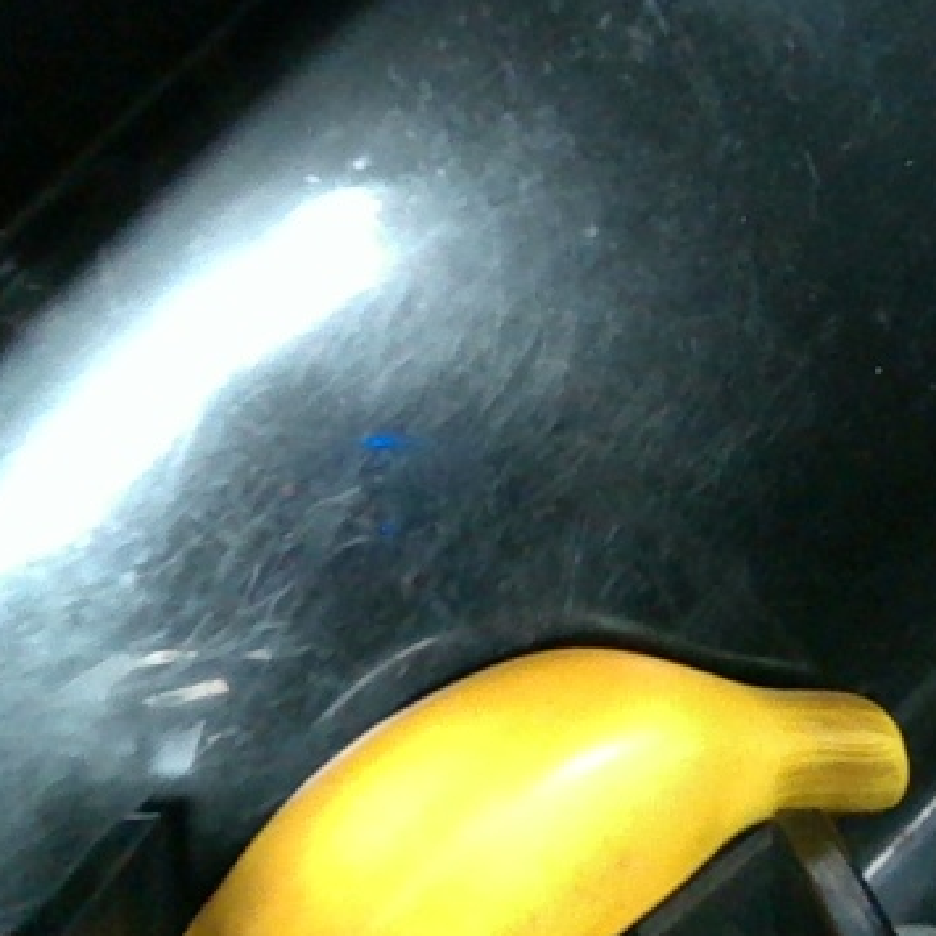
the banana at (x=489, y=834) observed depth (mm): 134
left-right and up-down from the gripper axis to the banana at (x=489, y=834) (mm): right: 4, then up: 14
